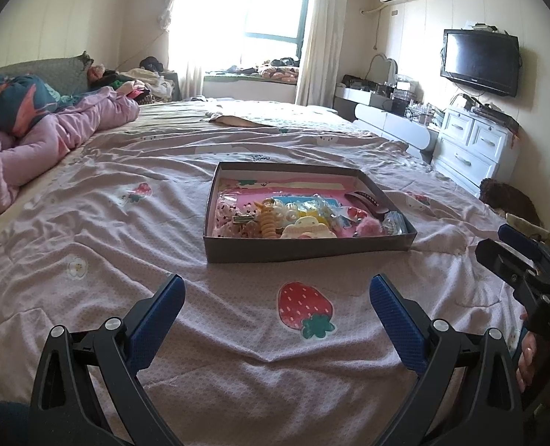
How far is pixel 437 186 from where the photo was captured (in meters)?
0.526

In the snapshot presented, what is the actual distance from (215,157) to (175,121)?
1.949ft

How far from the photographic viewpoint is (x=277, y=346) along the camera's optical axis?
0.591ft

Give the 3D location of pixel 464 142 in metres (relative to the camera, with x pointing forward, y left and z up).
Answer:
(1.020, -1.224, 0.508)

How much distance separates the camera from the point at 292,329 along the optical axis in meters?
0.197

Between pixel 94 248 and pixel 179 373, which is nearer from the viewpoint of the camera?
pixel 179 373

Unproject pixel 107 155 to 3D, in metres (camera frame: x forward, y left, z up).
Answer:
(0.502, 0.482, 0.190)

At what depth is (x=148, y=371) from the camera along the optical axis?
136mm

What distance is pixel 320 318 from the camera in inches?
8.27

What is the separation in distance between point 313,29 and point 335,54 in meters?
0.441

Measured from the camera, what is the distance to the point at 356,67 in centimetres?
242.0

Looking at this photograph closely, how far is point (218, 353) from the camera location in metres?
0.164

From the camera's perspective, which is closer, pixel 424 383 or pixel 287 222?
pixel 424 383

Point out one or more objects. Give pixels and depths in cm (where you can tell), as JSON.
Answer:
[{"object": "cream cloud-shaped clip", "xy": [308, 228], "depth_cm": 28.7}, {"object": "bunched pink quilt", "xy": [47, 138]}, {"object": "shallow dark cardboard box", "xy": [306, 246], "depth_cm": 26.8}]

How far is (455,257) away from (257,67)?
3.178 metres

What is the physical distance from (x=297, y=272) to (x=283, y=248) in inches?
1.31

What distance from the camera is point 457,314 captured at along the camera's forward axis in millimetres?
200

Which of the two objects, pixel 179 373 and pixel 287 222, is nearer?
pixel 179 373
